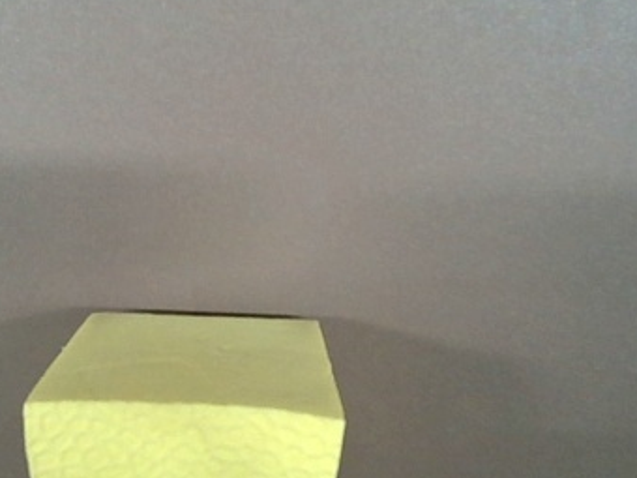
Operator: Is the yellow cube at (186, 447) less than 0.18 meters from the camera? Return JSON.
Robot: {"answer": true}
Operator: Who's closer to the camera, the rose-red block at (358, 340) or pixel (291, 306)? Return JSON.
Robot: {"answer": null}
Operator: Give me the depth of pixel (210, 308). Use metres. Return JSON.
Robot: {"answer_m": 0.199}
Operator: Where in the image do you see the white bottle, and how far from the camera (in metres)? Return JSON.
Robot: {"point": null, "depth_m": null}
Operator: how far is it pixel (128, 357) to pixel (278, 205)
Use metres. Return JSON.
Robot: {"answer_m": 0.066}
